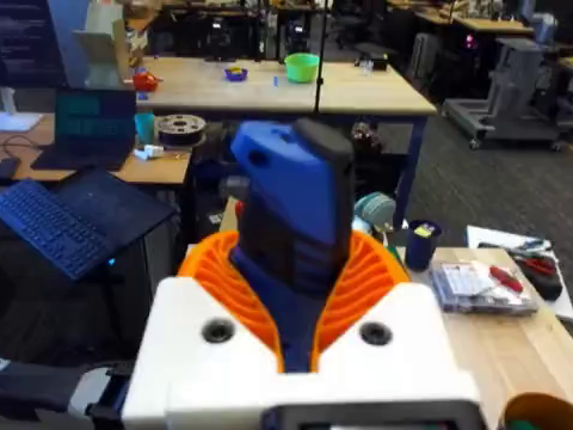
Which is at a greater distance from the camera, pixel (333, 38) or pixel (183, 164)?
pixel (333, 38)
Give me the depth of pixel (258, 24).
roughly 3.69 m
Camera-to-pixel (513, 104) range?
roughly 3.81 m
Please compute the straight-line distance between pixel (65, 323) and pixel (513, 104).
roughly 3.79 m
What's the depth of pixel (0, 252) in this frame?
roughly 2.31 m
